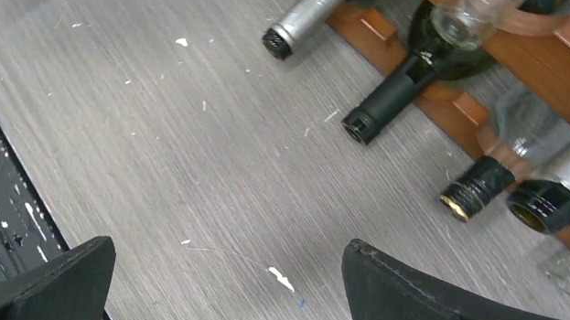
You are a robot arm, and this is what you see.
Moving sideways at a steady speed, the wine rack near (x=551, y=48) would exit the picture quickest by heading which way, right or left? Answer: right
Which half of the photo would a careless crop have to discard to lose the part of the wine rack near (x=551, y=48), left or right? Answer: right
